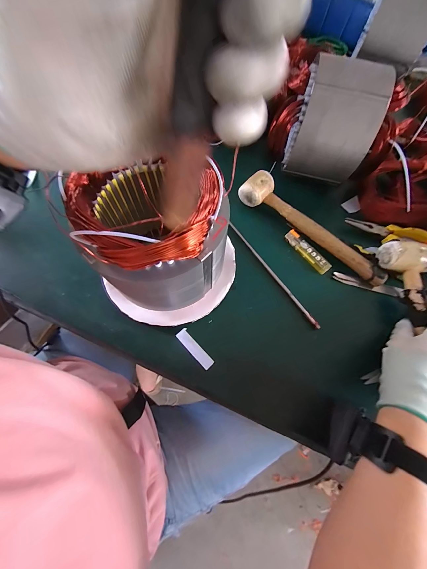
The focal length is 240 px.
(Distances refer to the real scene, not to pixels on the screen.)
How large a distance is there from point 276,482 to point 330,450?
0.877m

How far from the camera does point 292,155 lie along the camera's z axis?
37.0cm

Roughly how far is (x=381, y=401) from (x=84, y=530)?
0.973 feet

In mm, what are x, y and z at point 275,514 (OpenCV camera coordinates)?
(231, 855, 877)

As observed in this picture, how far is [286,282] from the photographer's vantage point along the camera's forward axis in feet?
1.278

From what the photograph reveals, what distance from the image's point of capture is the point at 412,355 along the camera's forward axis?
27.2 centimetres

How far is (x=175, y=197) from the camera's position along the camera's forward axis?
0.135 metres

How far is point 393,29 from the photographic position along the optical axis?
0.429 metres

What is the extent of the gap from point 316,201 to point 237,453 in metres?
0.514

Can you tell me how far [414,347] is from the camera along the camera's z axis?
279 mm

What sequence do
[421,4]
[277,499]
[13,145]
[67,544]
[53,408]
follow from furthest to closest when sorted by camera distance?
1. [277,499]
2. [421,4]
3. [53,408]
4. [67,544]
5. [13,145]

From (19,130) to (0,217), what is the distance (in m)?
0.073

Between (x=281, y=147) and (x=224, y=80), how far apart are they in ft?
1.225

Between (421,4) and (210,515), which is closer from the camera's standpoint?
(421,4)

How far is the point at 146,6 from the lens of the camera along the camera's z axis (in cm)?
8.7

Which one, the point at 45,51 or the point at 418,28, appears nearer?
the point at 45,51

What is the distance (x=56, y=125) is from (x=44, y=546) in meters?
0.249

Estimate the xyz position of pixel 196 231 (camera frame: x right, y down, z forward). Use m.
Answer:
(-0.014, -0.045, 0.200)

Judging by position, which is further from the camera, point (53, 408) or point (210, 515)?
point (210, 515)

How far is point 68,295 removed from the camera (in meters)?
0.353

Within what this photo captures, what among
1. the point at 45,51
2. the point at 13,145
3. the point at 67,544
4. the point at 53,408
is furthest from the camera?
the point at 53,408

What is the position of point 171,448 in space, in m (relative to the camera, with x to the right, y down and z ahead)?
(-0.076, 0.298, 0.429)

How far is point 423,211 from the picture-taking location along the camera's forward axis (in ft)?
1.317
